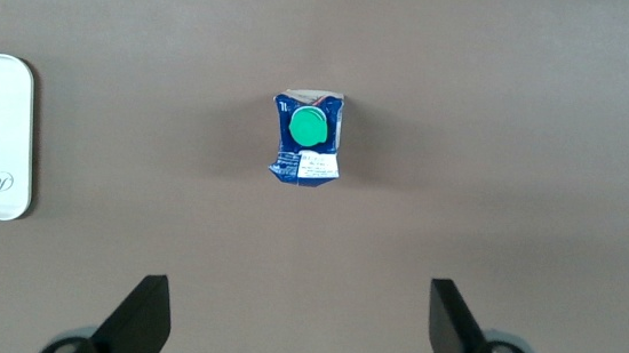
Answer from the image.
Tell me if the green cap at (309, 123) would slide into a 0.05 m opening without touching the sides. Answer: yes
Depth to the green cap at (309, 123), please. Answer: 37.8 cm
